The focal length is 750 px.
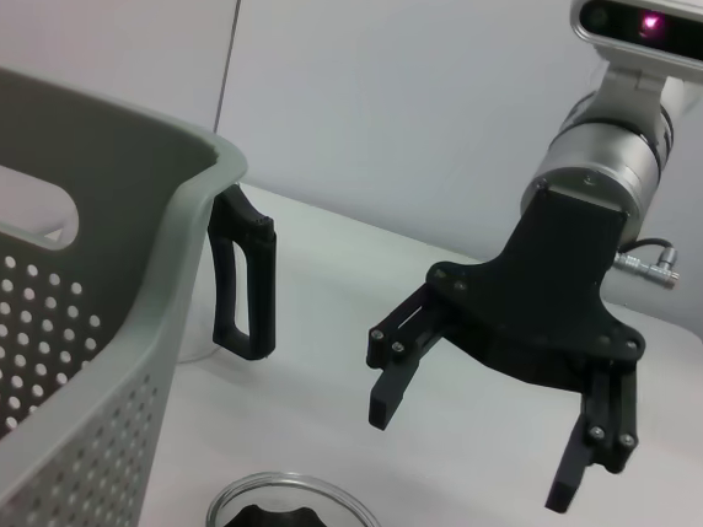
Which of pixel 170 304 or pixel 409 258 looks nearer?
pixel 170 304

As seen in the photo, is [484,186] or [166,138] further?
[484,186]

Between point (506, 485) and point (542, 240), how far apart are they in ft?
0.649

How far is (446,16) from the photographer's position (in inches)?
30.71

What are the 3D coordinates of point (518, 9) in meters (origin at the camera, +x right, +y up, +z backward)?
(0.168, 0.257, -0.766)

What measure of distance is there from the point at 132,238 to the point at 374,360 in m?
0.116

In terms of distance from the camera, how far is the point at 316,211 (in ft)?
2.779

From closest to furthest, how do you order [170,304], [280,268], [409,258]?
[170,304], [280,268], [409,258]

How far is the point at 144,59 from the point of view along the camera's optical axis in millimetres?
668

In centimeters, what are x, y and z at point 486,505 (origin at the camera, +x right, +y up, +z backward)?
(7.6, -13.8, -42.7)

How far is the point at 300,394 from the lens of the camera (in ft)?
1.587

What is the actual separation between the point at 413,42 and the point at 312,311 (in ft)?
1.133

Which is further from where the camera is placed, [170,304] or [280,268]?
[280,268]

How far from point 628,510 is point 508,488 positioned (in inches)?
3.08

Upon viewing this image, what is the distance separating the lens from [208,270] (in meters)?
0.617

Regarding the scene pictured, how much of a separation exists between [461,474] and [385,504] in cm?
6.5

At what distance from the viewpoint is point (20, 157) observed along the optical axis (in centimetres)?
28.1

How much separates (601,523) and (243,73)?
60.0 centimetres

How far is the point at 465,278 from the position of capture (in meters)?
0.320

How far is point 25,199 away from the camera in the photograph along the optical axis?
1.910 feet

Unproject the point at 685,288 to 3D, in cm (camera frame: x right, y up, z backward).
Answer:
(35.9, -2.7, -81.7)

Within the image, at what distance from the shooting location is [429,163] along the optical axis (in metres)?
0.834

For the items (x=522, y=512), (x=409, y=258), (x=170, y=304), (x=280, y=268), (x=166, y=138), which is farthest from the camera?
(x=409, y=258)
